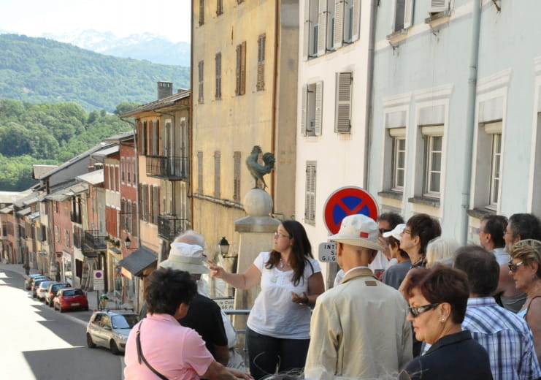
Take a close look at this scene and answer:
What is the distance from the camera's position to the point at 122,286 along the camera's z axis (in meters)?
44.1

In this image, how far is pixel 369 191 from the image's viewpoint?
543 inches

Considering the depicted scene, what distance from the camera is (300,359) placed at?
5.29 m

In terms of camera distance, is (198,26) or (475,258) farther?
(198,26)

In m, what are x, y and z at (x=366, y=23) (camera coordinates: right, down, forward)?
(1.89, -3.29, 13.59)

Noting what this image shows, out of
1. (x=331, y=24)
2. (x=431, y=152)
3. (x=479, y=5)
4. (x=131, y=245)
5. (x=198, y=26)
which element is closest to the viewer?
(x=479, y=5)

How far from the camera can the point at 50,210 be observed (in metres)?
67.3

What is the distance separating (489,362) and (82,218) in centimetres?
5537

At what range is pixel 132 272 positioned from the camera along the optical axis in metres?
34.4

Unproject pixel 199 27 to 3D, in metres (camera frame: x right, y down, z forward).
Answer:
(-2.86, -6.56, 27.81)

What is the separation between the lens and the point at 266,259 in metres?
5.46

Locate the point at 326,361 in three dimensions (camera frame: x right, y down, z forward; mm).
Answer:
(286, 872, 3506)

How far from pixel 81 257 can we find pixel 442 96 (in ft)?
162

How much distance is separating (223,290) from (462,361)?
61.3ft

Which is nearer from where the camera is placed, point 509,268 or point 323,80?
point 509,268

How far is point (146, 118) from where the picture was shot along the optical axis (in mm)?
36281

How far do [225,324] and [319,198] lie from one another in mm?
12222

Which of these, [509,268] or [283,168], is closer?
[509,268]

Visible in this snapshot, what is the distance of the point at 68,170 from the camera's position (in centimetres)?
6619

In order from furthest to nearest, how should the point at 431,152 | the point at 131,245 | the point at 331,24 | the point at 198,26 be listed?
the point at 131,245 > the point at 198,26 > the point at 331,24 > the point at 431,152

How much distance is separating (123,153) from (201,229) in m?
16.8

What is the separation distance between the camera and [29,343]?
24188 mm

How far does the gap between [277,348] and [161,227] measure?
87.0 feet
